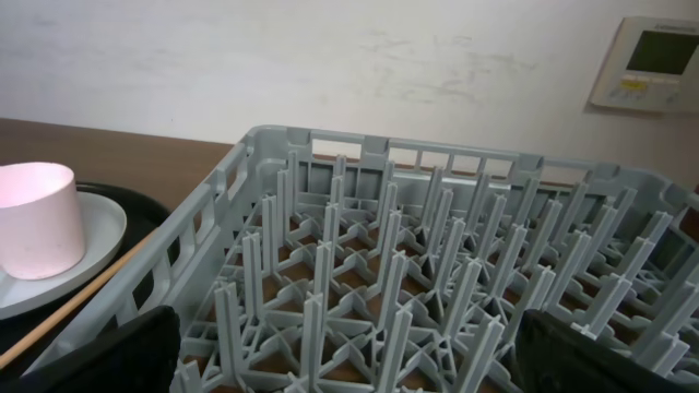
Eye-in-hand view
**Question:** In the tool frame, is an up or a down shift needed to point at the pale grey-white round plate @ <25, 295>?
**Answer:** down

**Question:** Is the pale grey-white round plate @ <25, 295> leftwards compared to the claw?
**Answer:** yes

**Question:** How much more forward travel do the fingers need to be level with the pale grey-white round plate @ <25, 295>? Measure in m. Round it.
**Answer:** approximately 0.16 m

